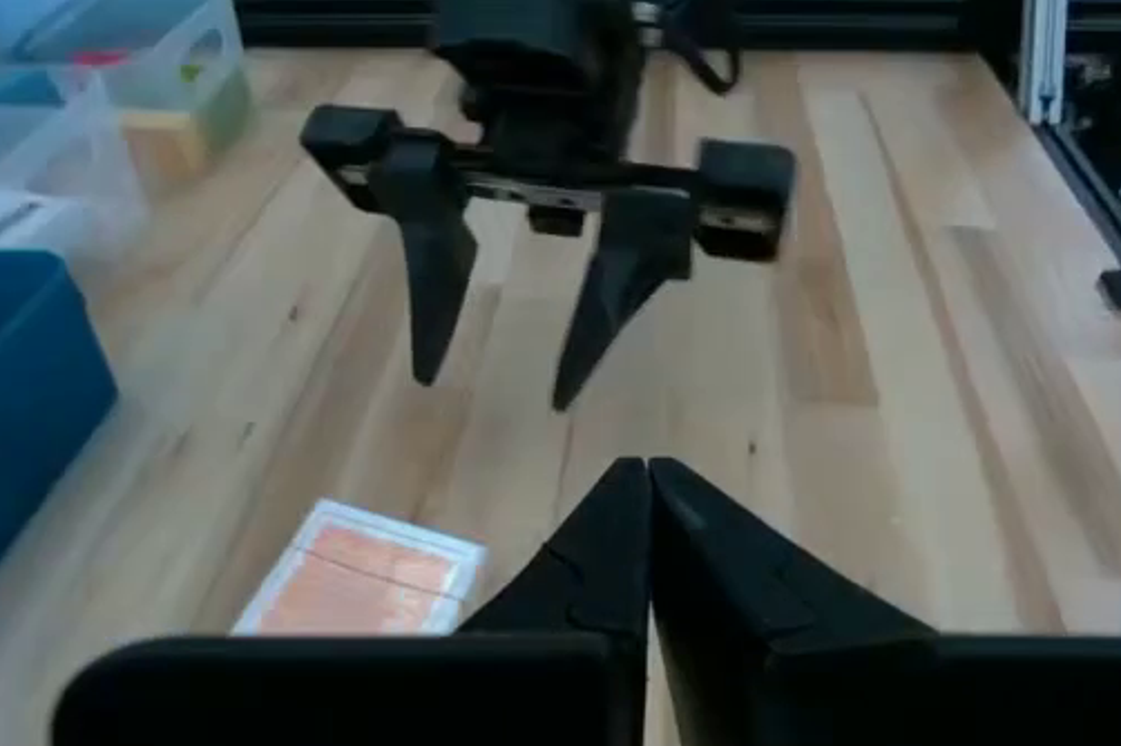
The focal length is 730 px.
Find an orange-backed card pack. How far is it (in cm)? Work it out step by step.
Pixel: (371, 575)
Edges: (275, 567), (481, 567)
Apparent span = 481 - 275 = 206 px
Physical span: about 7.0 cm
Distance from the camera = focal length * physical span / apparent span = 730 * 7.0 / 206 = 24.8 cm
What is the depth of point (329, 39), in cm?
59.7
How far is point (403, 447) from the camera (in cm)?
30.3
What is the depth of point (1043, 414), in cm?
30.5
